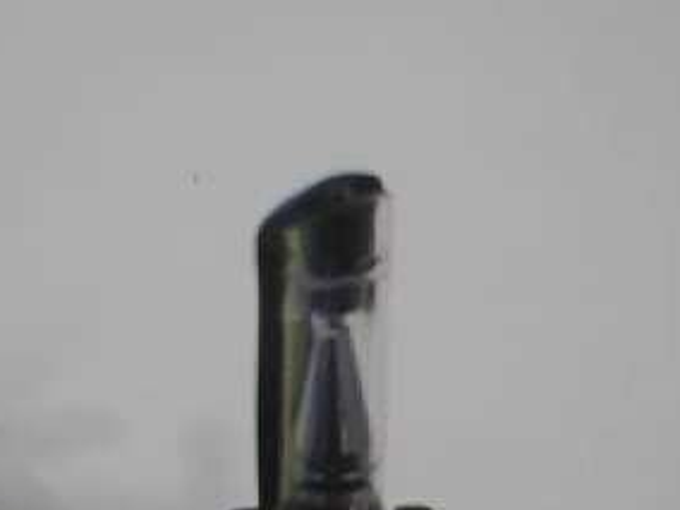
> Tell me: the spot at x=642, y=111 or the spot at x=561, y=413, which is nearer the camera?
The spot at x=561, y=413
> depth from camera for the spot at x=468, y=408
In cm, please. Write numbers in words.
Thirty-seven centimetres
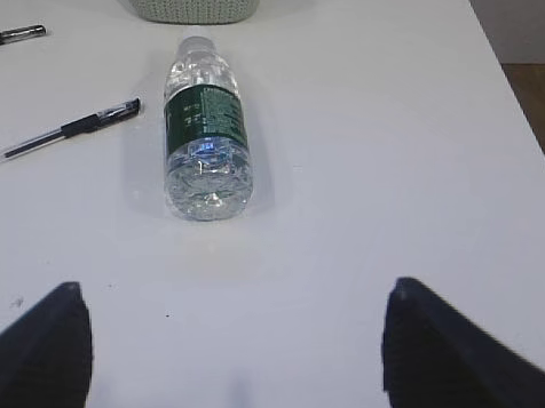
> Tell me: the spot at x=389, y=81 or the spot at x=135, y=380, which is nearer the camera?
The spot at x=135, y=380
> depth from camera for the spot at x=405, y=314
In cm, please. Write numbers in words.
Eleven centimetres
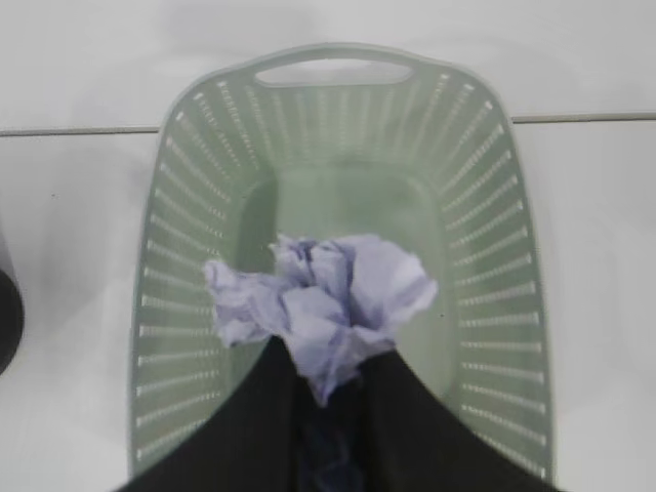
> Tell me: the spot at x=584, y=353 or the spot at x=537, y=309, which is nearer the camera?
The spot at x=537, y=309
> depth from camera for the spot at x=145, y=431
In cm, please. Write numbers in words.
Nineteen centimetres
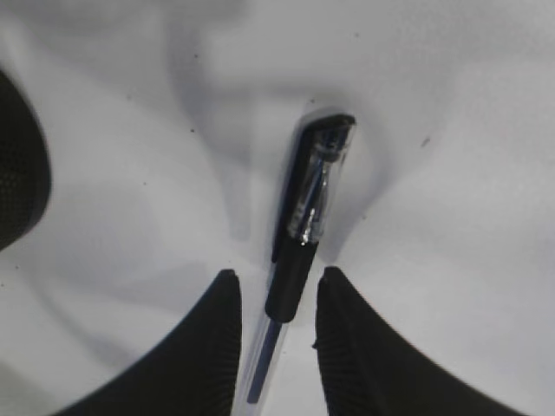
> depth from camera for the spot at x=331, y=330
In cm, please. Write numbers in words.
Nine centimetres
